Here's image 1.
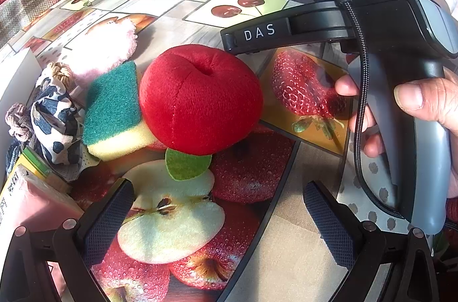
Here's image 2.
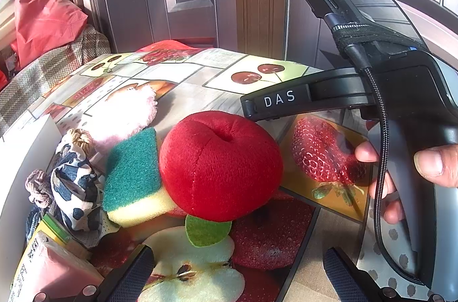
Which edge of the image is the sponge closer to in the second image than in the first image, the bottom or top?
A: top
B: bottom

B

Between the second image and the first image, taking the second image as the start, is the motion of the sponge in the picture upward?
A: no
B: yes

B

